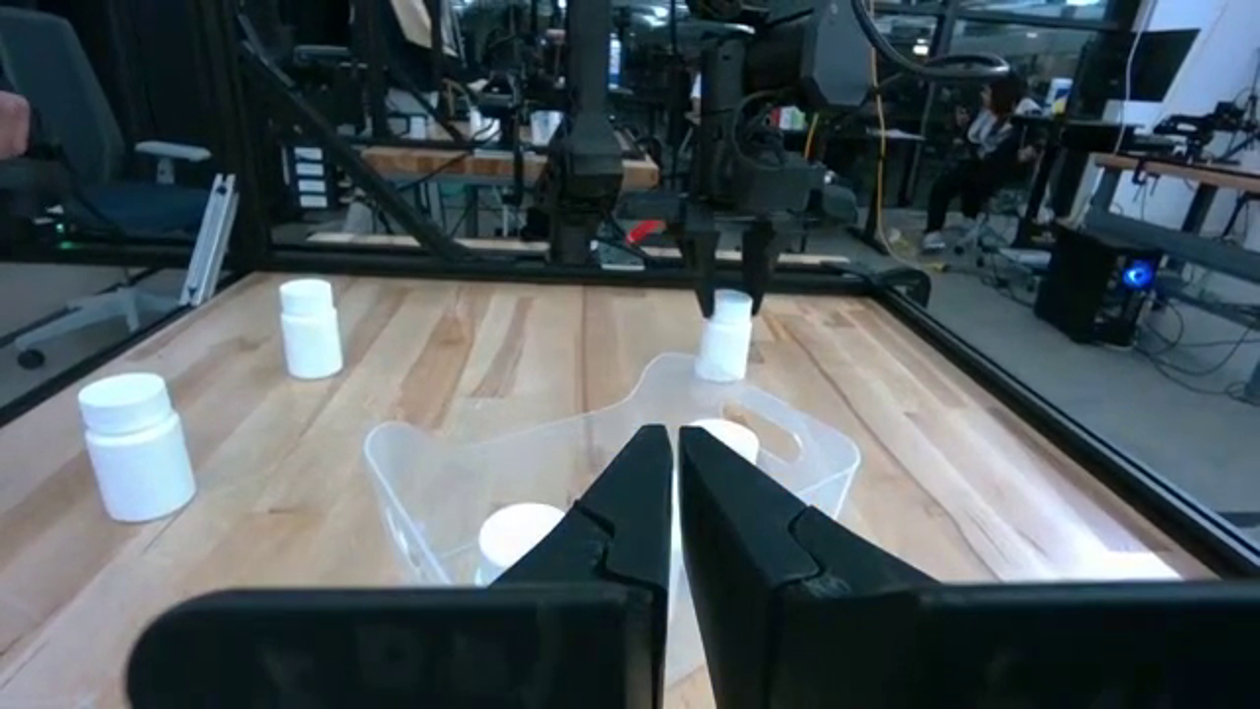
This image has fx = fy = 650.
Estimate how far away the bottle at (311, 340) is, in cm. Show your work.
Real size ≈ 7.7 cm
Opposite edges: (305, 281), (315, 379)
Size in the image = √((315 - 305)² + (379 - 281)²) = 99 px
Distance from the camera = focal length × real size / size in the image = 650 × 7.7 / 99 = 50.6 cm
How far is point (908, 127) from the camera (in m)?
4.244
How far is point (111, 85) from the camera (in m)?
2.365
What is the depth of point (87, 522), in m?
0.337
